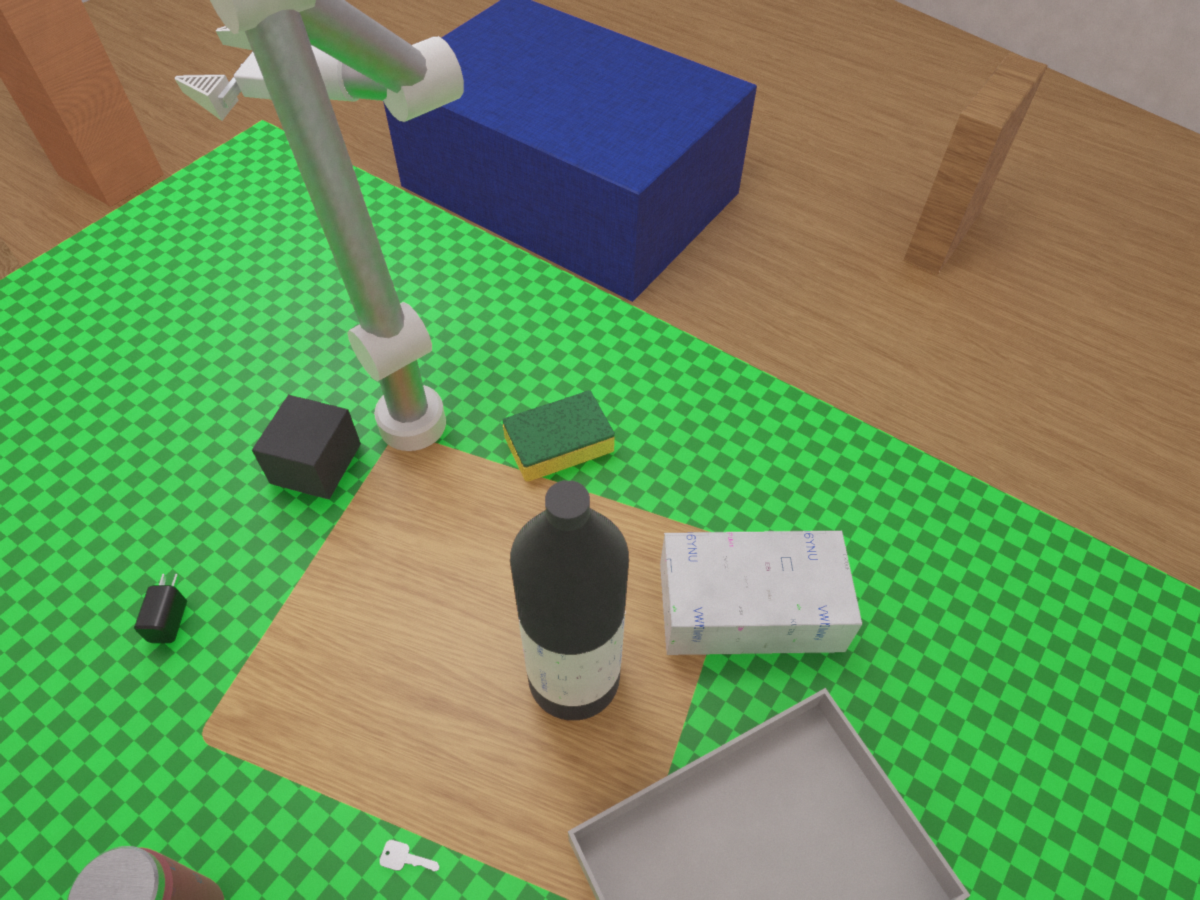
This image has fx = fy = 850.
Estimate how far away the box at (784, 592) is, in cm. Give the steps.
True span ~ 18.0 cm
Opposite edges: (662, 594), (854, 591)
Span in pixels = sqrt((854 - 662)**2 + (594 - 591)**2) = 192 px
Distance from the camera = focal length * true span / span in pixels = 850 * 18.0 / 192 = 79.7 cm
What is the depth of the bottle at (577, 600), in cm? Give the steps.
True span ~ 8.0 cm
Opposite edges: (516, 600), (625, 600)
Span in pixels = 625 - 516 = 109 px
Distance from the camera = focal length * true span / span in pixels = 850 * 8.0 / 109 = 62.4 cm
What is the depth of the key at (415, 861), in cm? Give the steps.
True span ~ 4.8 cm
Opposite edges: (383, 851), (437, 869)
Span in pixels = sqrt((437 - 383)**2 + (869 - 851)**2) = 57 px
Distance from the camera = focal length * true span / span in pixels = 850 * 4.8 / 57 = 71.6 cm
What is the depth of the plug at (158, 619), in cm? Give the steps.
True span ~ 5.4 cm
Opposite edges: (151, 642), (169, 585)
Span in pixels = sqrt((169 - 151)**2 + (642 - 585)**2) = 60 px
Distance from the camera = focal length * true span / span in pixels = 850 * 5.4 / 60 = 76.5 cm
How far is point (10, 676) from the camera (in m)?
0.809
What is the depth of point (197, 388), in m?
1.019
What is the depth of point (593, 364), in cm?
104.8
